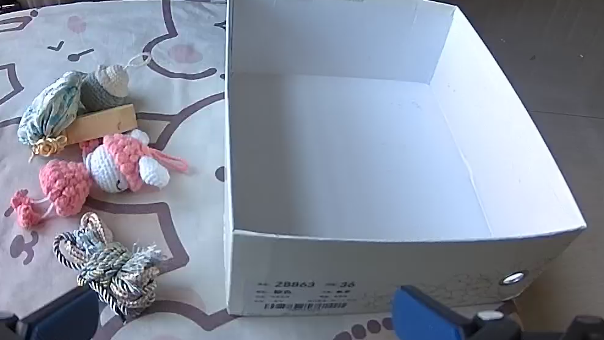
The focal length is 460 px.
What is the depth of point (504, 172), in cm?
38.7
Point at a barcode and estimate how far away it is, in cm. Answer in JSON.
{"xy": [304, 306], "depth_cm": 33.0}
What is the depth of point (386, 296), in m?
0.324
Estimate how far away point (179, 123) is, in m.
0.483
